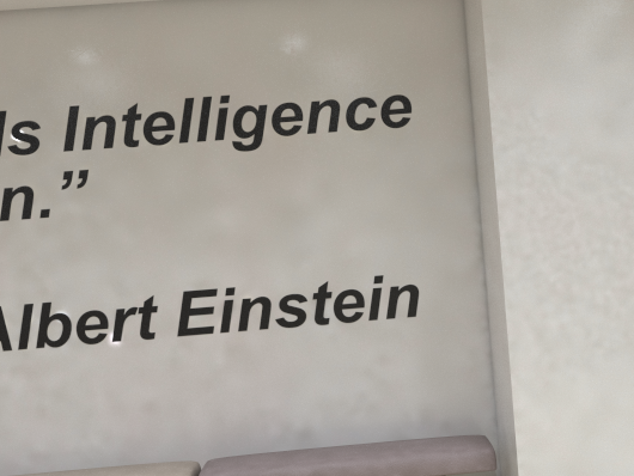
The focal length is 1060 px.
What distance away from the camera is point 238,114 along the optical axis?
704 centimetres

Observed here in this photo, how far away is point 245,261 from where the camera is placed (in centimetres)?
705

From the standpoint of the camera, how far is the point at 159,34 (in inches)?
278

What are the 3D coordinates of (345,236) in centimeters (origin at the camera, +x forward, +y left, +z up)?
(702, -19, 1)

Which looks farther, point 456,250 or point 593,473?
point 456,250

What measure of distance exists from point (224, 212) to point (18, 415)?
1866mm

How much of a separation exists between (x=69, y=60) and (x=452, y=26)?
2515 mm

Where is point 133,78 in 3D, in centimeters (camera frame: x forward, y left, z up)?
(707, 119, 104)

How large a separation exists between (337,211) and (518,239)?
138cm

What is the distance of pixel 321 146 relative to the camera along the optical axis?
23.1ft

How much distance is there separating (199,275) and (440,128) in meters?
1.86

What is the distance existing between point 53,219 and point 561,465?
359 cm

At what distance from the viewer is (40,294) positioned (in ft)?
23.3

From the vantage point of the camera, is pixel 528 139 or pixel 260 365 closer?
pixel 528 139

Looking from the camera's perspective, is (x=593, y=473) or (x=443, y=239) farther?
(x=443, y=239)

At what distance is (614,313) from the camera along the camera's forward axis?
6.12m

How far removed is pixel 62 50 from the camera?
708 cm

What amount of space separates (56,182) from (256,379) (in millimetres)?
1827

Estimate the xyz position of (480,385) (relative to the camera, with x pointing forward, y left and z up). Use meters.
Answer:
(7.00, -1.09, -0.98)

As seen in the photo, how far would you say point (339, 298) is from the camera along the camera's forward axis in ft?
23.1

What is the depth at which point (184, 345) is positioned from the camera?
7.06 meters
